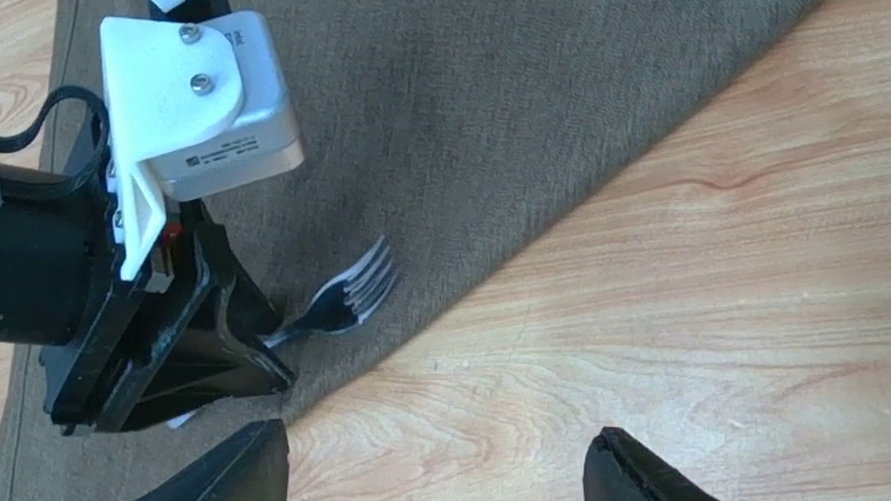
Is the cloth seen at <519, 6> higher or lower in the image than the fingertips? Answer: The cloth seen at <519, 6> is higher in the image.
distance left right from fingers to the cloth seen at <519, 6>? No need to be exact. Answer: I'd say 3 cm to the right.
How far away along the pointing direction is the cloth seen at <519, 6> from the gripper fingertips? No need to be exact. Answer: The cloth seen at <519, 6>: 22 cm.
